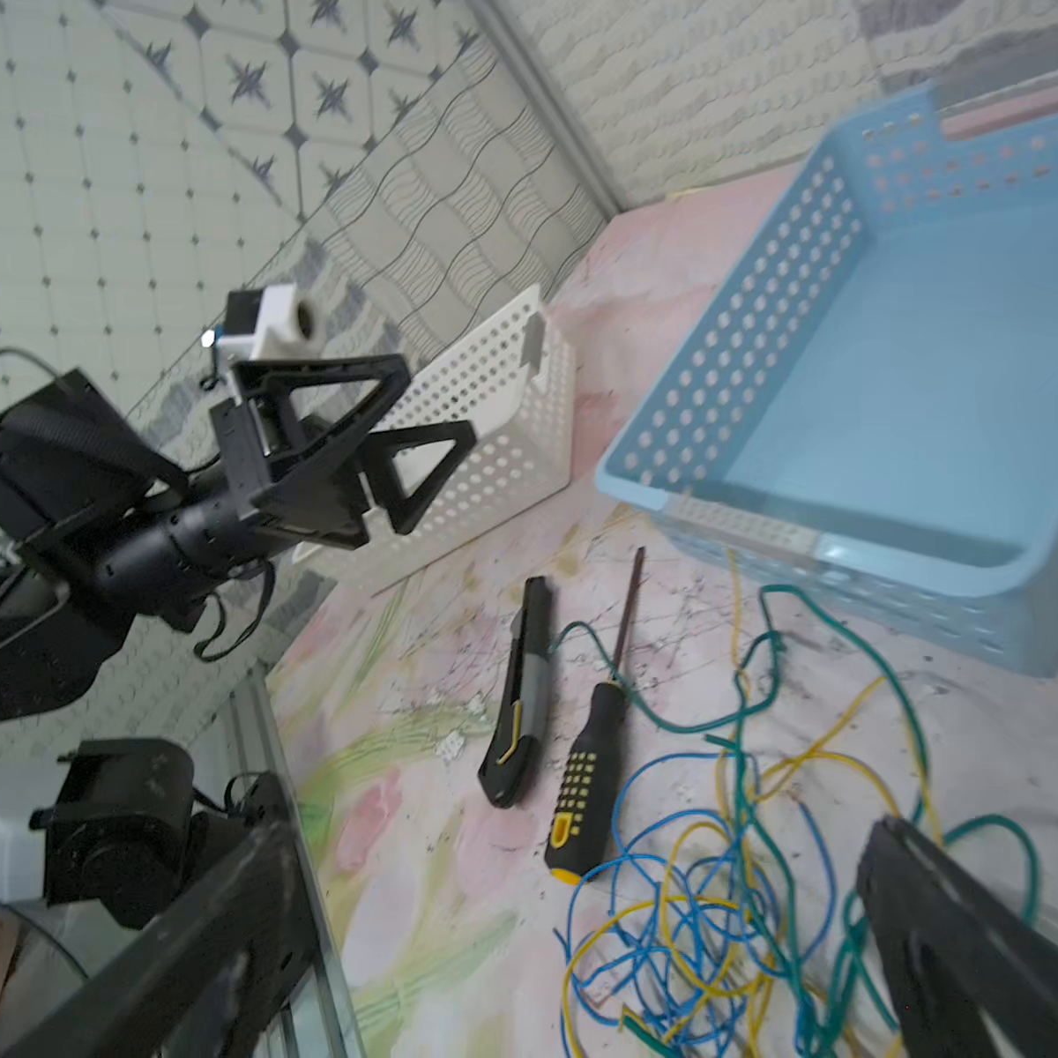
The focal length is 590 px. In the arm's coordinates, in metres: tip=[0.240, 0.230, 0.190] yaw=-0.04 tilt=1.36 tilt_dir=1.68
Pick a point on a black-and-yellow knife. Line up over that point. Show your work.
Black-and-yellow knife: pixel (512, 751)
Where the gripper would land: (892, 1053)
Gap right in the picture ≈ -0.152 m
Gap up in the picture ≈ 0.134 m
Picture right, in the arm's axes = (cos(yaw), sin(yaw)) = (cos(-0.04), sin(-0.04)) = (0.999, -0.040)
Picture up, in the arm's axes = (-sin(yaw), cos(yaw)) = (0.040, 0.999)
Move = gap right × picture right + gap up × picture up = -0.152 × (0.999, -0.040) + 0.134 × (0.040, 0.999) = (-0.146, 0.140) m
Target = tip + move = (0.240, 0.230) + (-0.146, 0.140) = (0.094, 0.370) m
Distance to move = √((-0.146)² + 0.140²) = 0.202 m
Lined up before moving (within 0.02 m)? 0.202 ≥ 0.02, so no
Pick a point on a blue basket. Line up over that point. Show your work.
Blue basket: pixel (894, 424)
Where the gripper would land: (892, 1053)
Gap right in the picture ≈ 0.098 m
Gap up in the picture ≈ 0.239 m
Picture right, in the arm's axes = (cos(yaw), sin(yaw)) = (cos(-0.04), sin(-0.04)) = (0.999, -0.040)
Picture up, in the arm's axes = (-sin(yaw), cos(yaw)) = (0.040, 0.999)
Move = gap right × picture right + gap up × picture up = 0.098 × (0.999, -0.040) + 0.239 × (0.040, 0.999) = (0.107, 0.235) m
Target = tip + move = (0.240, 0.230) + (0.107, 0.235) = (0.347, 0.465) m
Distance to move = √(0.107² + 0.235²) = 0.258 m
Lined up before moving (within 0.02 m)? 0.258 ≥ 0.02, so no
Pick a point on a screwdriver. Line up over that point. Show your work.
Screwdriver: pixel (577, 843)
Where the gripper would land: (892, 1053)
Gap right in the picture ≈ -0.108 m
Gap up in the picture ≈ 0.077 m
Picture right, in the arm's axes = (cos(yaw), sin(yaw)) = (cos(-0.04), sin(-0.04)) = (0.999, -0.040)
Picture up, in the arm's axes = (-sin(yaw), cos(yaw)) = (0.040, 0.999)
Move = gap right × picture right + gap up × picture up = -0.108 × (0.999, -0.040) + 0.077 × (0.040, 0.999) = (-0.105, 0.081) m
Target = tip + move = (0.240, 0.230) + (-0.105, 0.081) = (0.135, 0.311) m
Distance to move = √((-0.105)² + 0.081²) = 0.133 m
Lined up before moving (within 0.02 m)? 0.133 ≥ 0.02, so no
